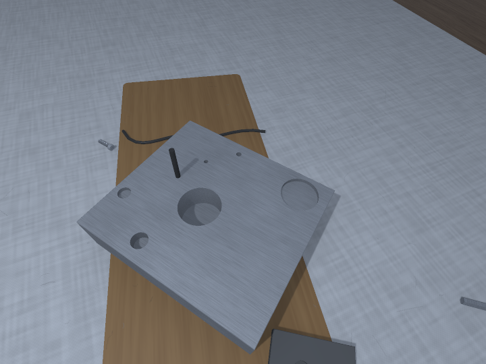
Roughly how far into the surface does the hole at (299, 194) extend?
5 millimeters
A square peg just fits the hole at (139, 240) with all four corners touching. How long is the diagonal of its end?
17 millimeters
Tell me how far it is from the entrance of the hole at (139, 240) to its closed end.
12 millimeters
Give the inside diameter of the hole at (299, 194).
42 millimeters
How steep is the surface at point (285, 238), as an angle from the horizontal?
0 degrees
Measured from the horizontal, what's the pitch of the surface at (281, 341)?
0 degrees
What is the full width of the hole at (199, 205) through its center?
46 millimeters
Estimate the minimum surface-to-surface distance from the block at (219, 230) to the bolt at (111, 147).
93 millimeters
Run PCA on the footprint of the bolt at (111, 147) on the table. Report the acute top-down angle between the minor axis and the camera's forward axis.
31 degrees
